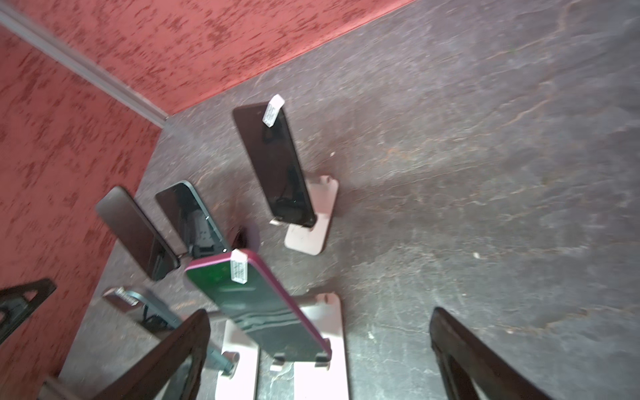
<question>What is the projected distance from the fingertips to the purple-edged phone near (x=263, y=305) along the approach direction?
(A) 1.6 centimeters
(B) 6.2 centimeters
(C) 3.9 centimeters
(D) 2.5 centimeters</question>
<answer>B</answer>
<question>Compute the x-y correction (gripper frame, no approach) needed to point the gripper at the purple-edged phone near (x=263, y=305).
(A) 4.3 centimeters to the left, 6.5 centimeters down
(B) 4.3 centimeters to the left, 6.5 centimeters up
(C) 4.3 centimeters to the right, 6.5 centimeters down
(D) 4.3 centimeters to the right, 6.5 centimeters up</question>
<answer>A</answer>
